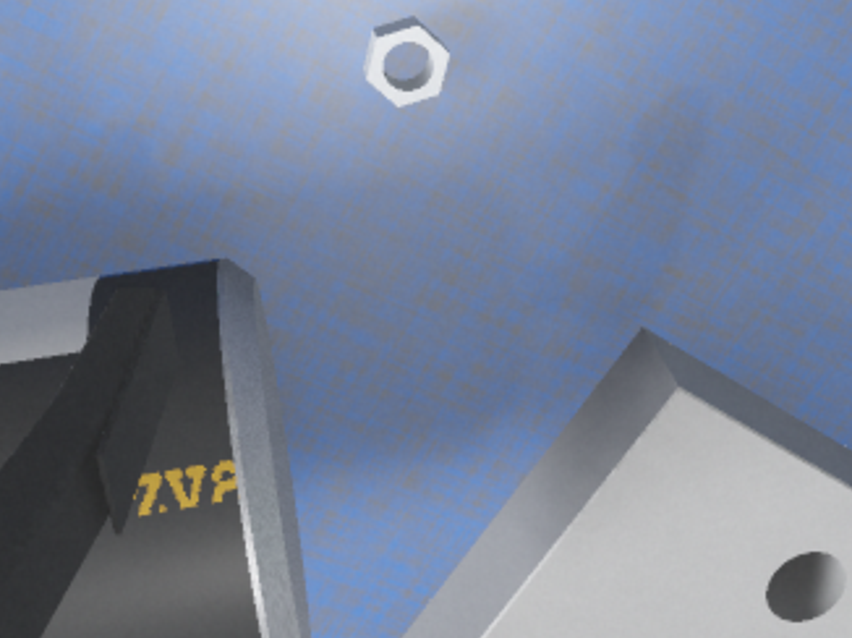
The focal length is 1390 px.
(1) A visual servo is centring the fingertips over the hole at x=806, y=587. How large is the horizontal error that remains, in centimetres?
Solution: 11.8
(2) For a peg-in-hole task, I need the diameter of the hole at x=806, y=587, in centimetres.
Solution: 1.7
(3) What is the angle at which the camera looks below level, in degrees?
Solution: 62
